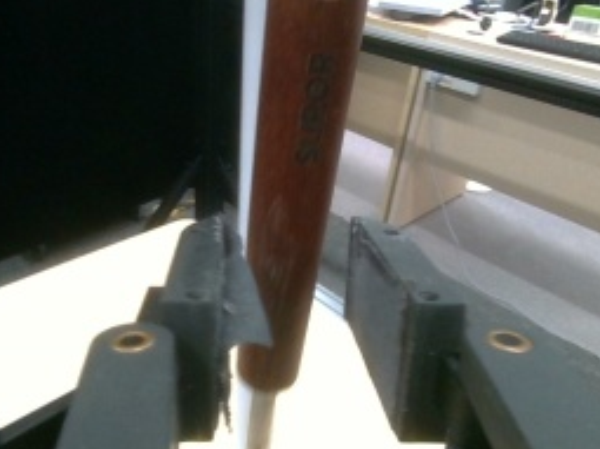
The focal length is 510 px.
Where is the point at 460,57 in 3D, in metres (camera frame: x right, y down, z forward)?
(0.314, -0.333, 1.057)

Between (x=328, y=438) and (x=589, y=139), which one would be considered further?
(x=589, y=139)

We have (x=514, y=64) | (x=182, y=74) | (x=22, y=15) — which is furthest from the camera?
(x=514, y=64)

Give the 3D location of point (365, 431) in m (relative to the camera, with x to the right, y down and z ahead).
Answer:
(0.060, 0.193, 0.486)

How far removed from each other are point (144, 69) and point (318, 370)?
59.7cm

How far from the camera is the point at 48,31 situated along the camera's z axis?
708 millimetres

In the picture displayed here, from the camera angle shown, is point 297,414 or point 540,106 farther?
point 540,106

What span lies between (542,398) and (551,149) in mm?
1552

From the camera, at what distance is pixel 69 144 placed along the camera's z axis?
806 mm

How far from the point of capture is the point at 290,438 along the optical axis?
1.528 feet

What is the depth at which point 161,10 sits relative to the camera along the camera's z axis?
2.727ft

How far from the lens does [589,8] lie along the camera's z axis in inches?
64.81

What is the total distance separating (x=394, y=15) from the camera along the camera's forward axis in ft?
5.45

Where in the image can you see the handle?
(307, 165)

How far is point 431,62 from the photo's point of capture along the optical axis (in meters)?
1.10

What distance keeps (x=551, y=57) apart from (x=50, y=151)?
1.23 metres

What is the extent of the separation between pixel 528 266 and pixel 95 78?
1.58m

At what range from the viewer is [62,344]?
517mm
